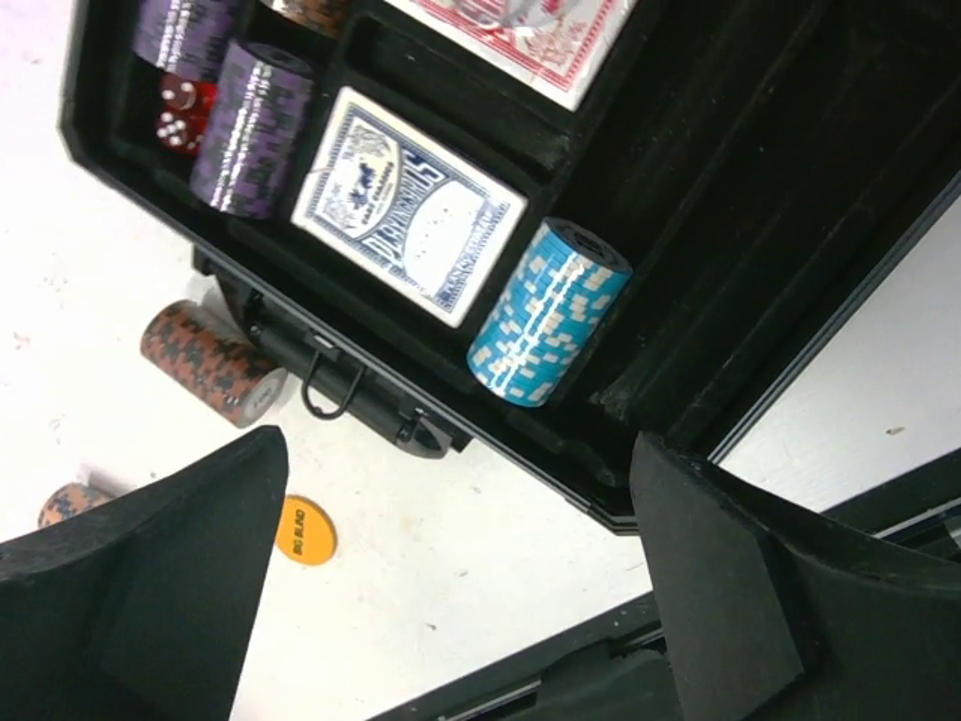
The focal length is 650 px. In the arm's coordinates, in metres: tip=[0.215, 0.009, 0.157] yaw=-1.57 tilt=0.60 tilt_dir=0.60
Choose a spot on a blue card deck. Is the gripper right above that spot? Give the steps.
Blue card deck: pixel (410, 203)
Where the gripper would land: (562, 308)
Offset right in the picture: about -0.072 m
Offset up in the picture: about 0.031 m
Picture right, in the arm's axes = (cos(yaw), sin(yaw)) = (cos(-1.57), sin(-1.57)) = (0.001, -1.000)
Picture up, in the arm's axes = (-sin(yaw), cos(yaw)) = (1.000, 0.001)
Move = offset right * picture right + offset up * picture up = -0.072 * (0.001, -1.000) + 0.031 * (1.000, 0.001) = (0.031, 0.072) m
Goal = tip + move = (0.215, 0.009) + (0.031, 0.072) = (0.246, 0.081) m
Length of the move = sqrt(0.031^2 + 0.072^2) = 0.078 m
Lined up (within 0.02 m)? 0.078 >= 0.02, so no
